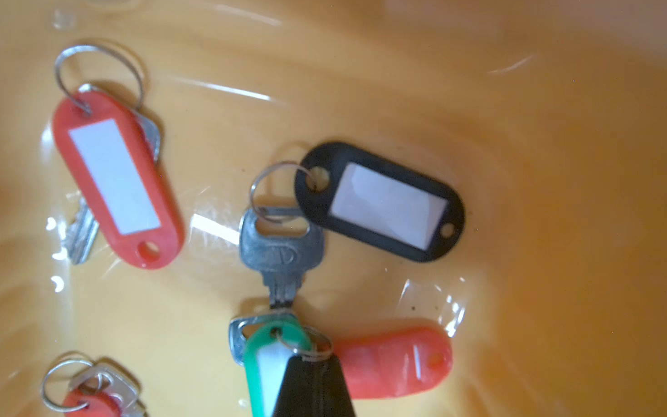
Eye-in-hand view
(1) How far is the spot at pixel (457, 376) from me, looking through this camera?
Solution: The depth is 10.6 cm.
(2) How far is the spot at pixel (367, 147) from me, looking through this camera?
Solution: The depth is 8.1 cm.
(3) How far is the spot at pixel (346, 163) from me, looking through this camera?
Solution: The depth is 8.1 cm.
